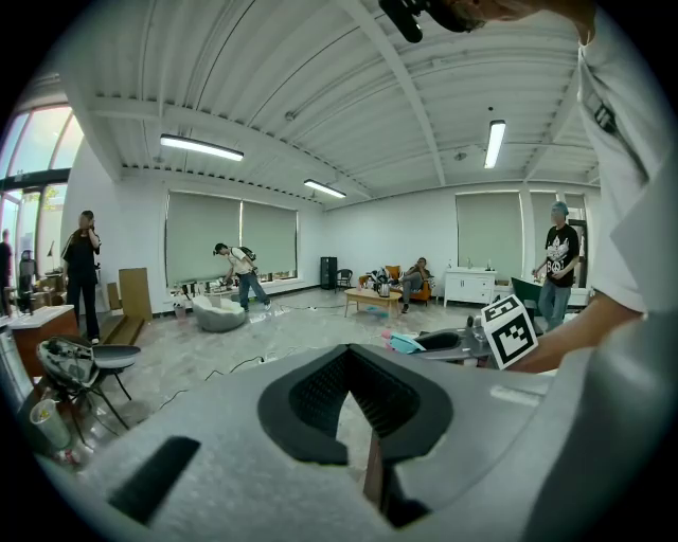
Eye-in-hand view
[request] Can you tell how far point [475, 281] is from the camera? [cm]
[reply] approx. 273.6 centimetres
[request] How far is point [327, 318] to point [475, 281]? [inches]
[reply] approx. 119.7 inches
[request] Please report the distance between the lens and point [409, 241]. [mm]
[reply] approx. 4035 millimetres
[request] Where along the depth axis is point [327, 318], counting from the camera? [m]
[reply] approx. 2.802 metres
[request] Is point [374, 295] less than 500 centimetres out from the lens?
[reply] yes
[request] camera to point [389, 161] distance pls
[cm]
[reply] approx. 274.1 centimetres
